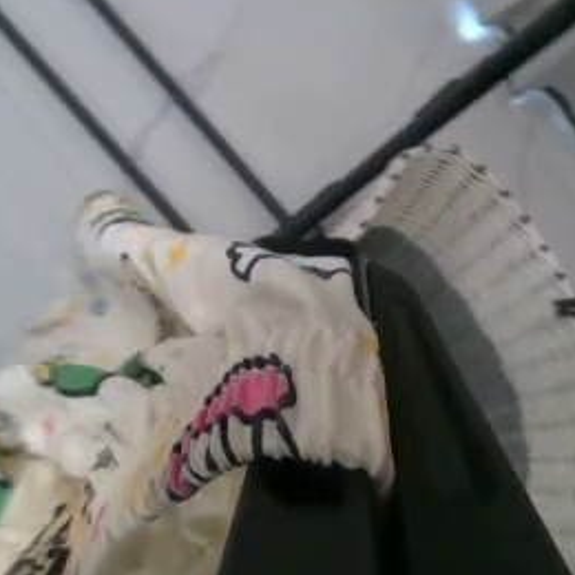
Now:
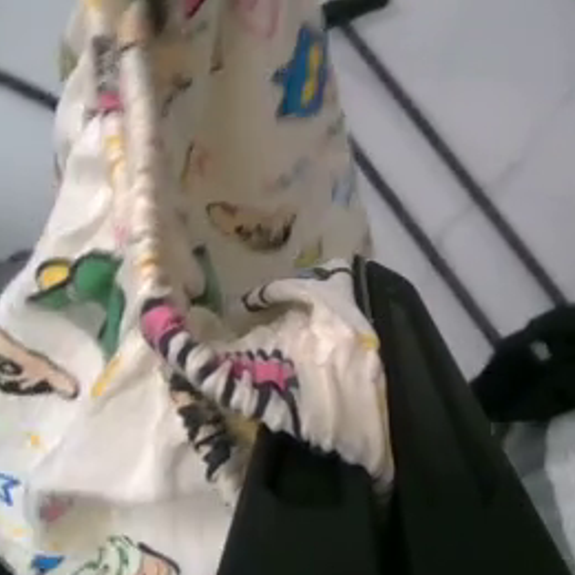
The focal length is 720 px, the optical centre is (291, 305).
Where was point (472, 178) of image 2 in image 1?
[168, 72]
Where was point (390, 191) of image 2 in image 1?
[73, 93]
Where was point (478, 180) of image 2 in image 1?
[176, 74]
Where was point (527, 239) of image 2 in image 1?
[234, 140]
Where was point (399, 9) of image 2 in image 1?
out of view
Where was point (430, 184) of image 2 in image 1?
[120, 82]
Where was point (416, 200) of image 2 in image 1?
[106, 102]
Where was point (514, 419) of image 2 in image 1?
hidden
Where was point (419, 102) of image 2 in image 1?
out of view
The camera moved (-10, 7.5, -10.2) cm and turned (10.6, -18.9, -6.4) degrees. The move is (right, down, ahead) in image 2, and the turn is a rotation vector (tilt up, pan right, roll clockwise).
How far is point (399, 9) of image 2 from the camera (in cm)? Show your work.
Match in image 1: out of view, so can't triangulate
Depth by eye ≈ 137.3 cm
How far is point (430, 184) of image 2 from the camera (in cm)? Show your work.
Match in image 1: (120, 82)
Lens distortion: small
Without the rotation = (120, 82) rotated by (-10.6, 18.9, 6.4) degrees = (380, 221)
Disparity in x = 380 - 430 = -50 px
Pixels from centre = 380 - 291 = 89 px
Depth = (focal length × move right - pixels from centre × move ahead) / disparity = (720 × (-10) - 89 × (-10.2)) / (-50) = (-7200 - (-907.8)) / (-50) = -6292.2 / (-50) = 125.8 cm
